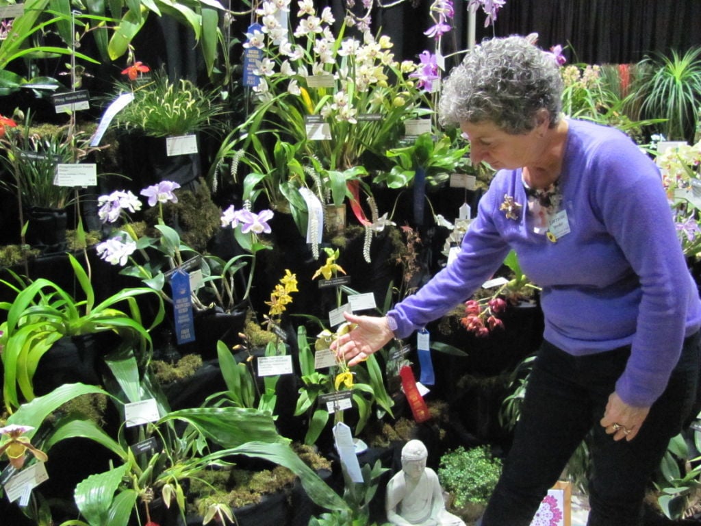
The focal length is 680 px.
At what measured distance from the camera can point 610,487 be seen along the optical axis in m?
1.46

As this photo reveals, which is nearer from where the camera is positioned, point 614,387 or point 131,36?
point 614,387

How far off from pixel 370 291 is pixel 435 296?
845 mm

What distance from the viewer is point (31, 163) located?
192cm

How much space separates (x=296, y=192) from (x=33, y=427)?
1.07m

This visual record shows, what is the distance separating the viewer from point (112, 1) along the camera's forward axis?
78.1 inches

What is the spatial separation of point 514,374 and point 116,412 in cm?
136

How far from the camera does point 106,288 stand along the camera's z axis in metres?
2.06

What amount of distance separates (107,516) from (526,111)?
1279mm

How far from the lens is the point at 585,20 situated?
3457mm

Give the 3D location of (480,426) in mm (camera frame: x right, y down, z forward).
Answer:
(498, 627, 2598)

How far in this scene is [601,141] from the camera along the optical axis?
126cm

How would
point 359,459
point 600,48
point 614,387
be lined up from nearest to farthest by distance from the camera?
point 614,387 < point 359,459 < point 600,48

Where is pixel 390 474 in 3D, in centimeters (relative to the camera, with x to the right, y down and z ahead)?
(14, 72, 231)

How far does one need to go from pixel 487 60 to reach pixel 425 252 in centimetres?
145

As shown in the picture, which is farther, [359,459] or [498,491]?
[359,459]

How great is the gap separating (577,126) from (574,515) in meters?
1.60

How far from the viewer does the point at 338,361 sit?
83.8 inches

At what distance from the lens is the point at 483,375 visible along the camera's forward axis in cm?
258

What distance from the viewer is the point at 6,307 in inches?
69.6

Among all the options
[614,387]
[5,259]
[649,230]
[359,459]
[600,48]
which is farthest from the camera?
[600,48]

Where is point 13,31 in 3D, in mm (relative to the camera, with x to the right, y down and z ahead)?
(-943, -646, 1893)

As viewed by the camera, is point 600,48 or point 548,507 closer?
point 548,507
